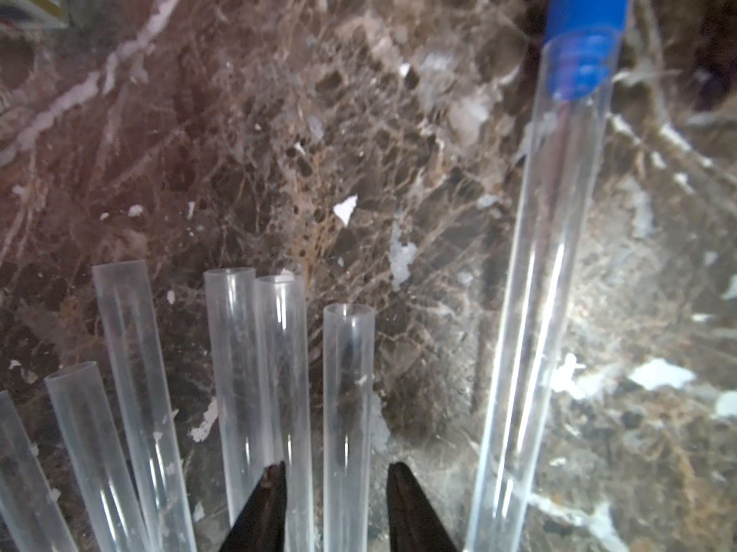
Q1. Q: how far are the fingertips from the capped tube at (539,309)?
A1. My estimate: 2.9 inches.

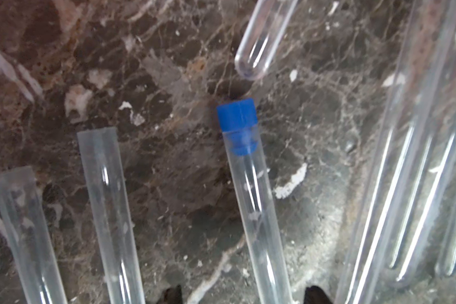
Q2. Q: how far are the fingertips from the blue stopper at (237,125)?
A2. My estimate: 2.3 inches.

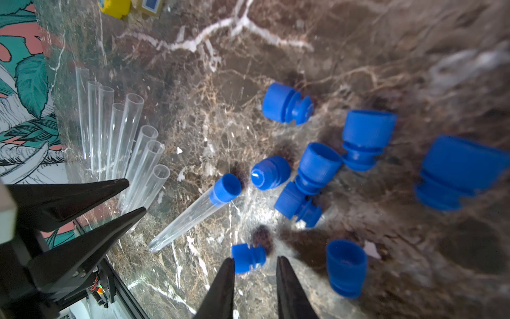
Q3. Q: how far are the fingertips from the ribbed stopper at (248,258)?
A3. My estimate: 0.6 inches.

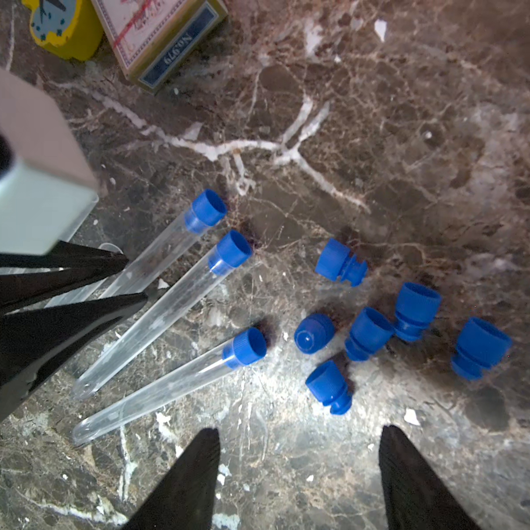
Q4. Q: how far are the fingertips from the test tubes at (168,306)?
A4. My estimate: 4.3 inches.

